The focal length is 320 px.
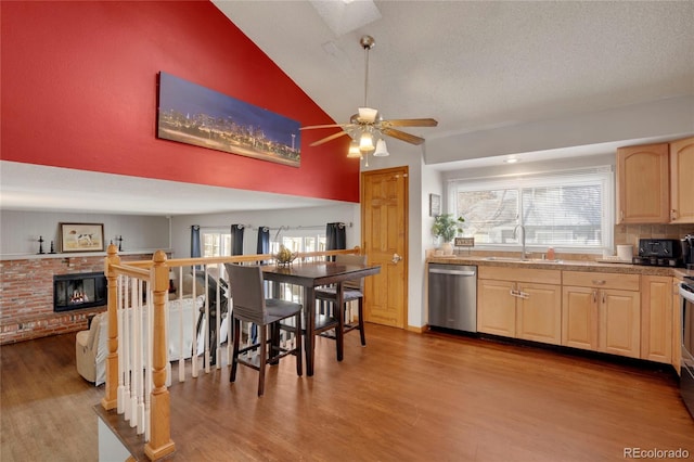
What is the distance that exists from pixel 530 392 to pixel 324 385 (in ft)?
5.55

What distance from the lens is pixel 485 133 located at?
3910 millimetres

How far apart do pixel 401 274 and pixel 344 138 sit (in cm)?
204

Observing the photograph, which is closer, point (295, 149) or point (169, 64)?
point (169, 64)

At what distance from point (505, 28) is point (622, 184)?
210 centimetres

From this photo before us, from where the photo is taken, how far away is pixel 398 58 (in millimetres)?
3072

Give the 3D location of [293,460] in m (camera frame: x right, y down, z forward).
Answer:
(-0.31, 1.31, 1.85)

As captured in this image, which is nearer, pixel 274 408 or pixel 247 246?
pixel 274 408

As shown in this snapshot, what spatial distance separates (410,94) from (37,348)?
20.4ft

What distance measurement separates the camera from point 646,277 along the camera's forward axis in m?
3.06

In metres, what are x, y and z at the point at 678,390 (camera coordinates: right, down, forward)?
(2.72, 1.32, 2.66)

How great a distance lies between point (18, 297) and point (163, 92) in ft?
18.0

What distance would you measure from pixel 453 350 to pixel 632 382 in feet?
4.98

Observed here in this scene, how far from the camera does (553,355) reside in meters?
3.47

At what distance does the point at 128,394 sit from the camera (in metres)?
2.19

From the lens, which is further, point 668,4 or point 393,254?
point 393,254

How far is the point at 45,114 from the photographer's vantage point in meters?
1.98

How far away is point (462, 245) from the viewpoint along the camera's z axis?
4.45 metres

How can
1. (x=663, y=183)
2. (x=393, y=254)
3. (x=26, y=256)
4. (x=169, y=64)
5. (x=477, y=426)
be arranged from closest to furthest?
(x=477, y=426) < (x=169, y=64) < (x=663, y=183) < (x=393, y=254) < (x=26, y=256)

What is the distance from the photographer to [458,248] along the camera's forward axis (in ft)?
15.3

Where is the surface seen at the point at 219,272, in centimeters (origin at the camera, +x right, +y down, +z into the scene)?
(-115, 38, 293)

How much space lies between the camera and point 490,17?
2.54 meters

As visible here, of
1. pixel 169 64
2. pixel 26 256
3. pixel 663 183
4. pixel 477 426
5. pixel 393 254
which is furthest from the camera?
pixel 26 256
